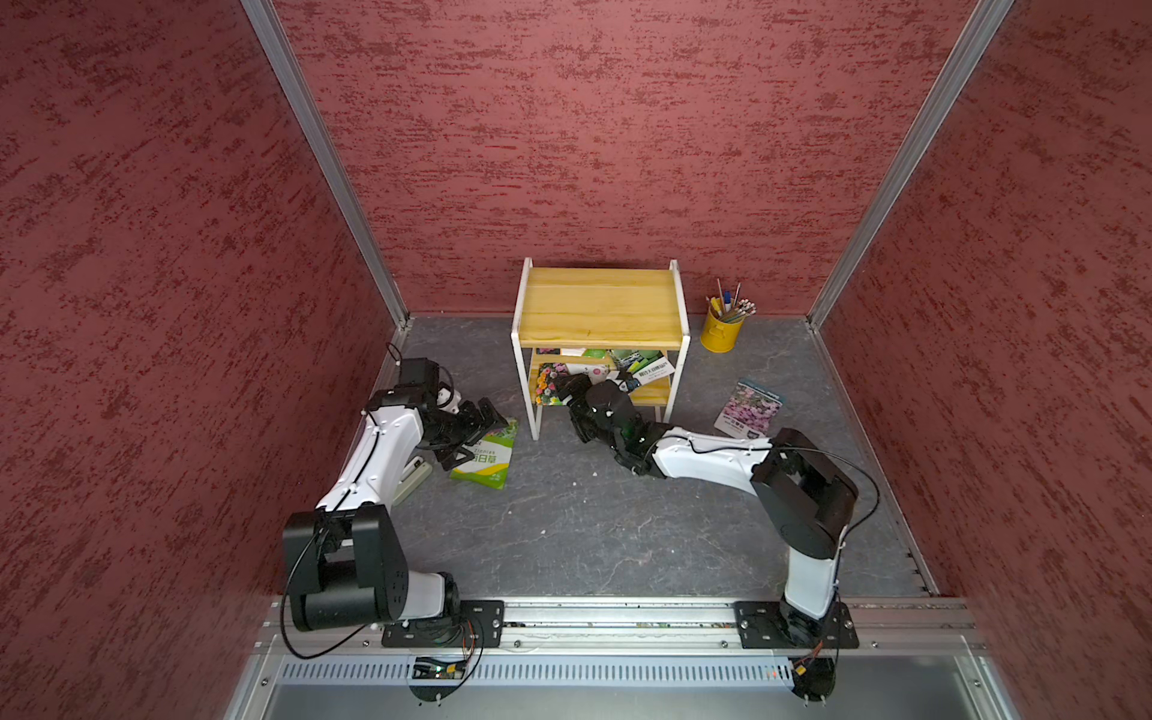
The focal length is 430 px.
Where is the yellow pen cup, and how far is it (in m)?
(722, 330), 1.088 m
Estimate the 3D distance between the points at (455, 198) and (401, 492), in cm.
65.1
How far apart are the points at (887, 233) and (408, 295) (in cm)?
121.4
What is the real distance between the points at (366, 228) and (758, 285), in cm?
100.9
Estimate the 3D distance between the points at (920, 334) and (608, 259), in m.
0.701
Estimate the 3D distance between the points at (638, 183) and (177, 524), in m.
0.978
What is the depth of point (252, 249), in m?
0.723
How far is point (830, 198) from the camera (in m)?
0.990
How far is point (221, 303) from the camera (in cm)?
66.1
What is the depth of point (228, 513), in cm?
67.4
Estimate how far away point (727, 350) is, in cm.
114.9
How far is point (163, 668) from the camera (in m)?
0.576
